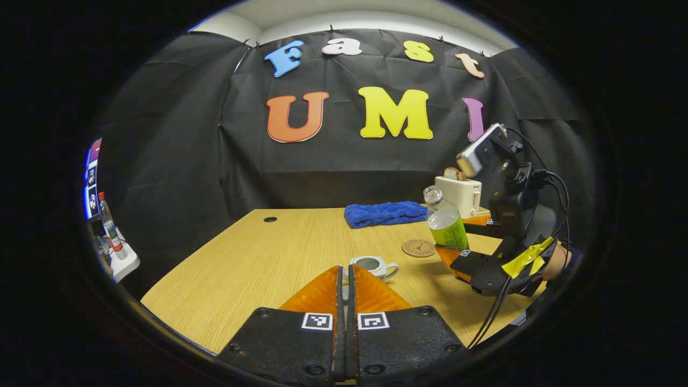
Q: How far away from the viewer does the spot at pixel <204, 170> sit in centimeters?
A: 60.7
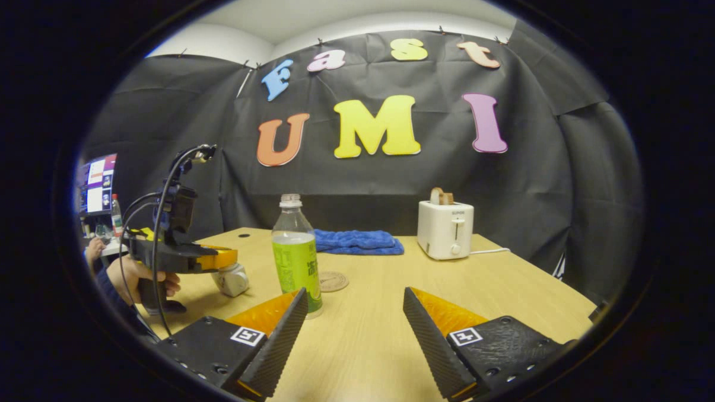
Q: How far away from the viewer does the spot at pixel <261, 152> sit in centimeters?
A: 96.8
